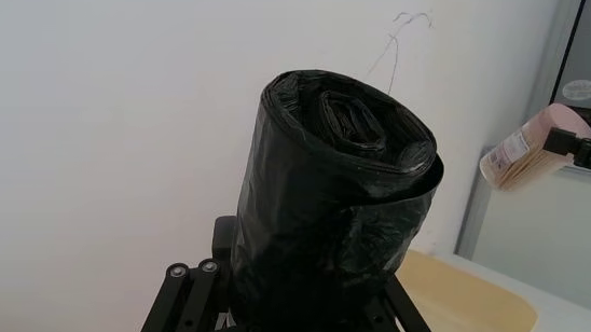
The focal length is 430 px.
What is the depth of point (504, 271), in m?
0.974
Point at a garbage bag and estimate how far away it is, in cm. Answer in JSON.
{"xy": [343, 176], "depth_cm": 9.3}
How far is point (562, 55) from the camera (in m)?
1.160
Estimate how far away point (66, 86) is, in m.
0.285
